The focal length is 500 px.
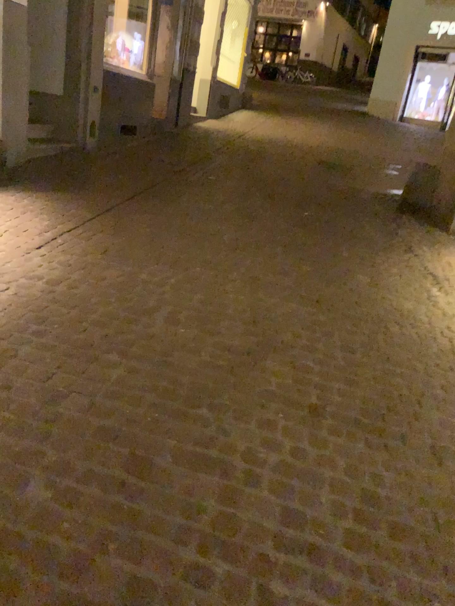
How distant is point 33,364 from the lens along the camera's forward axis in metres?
2.16

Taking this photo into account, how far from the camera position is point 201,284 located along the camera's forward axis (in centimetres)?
322

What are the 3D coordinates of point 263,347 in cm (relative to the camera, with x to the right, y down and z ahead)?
(19, 27, 262)

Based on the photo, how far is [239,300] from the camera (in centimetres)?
309

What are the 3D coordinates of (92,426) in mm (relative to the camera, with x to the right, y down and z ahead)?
(-493, 477, 1849)

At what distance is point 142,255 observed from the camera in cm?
351

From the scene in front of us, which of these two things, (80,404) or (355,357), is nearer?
(80,404)

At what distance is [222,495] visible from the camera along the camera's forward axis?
1667mm

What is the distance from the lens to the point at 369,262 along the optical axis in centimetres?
420

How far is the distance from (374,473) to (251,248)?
237 centimetres

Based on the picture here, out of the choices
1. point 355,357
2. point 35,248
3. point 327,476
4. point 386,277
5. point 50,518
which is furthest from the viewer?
point 386,277

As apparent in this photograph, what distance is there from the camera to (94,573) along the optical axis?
52.3 inches

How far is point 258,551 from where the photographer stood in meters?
1.50

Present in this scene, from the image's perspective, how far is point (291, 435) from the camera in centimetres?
203

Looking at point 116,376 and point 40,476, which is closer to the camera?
point 40,476

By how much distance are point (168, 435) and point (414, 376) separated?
1467mm

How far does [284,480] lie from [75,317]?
1.38 meters

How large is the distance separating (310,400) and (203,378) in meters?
0.49

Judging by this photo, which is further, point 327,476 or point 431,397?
point 431,397

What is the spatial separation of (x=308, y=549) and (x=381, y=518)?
1.11 feet

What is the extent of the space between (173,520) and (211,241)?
107 inches

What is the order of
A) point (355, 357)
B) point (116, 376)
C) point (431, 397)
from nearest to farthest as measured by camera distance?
point (116, 376), point (431, 397), point (355, 357)

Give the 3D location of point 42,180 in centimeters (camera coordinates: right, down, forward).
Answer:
(-177, -112, 485)
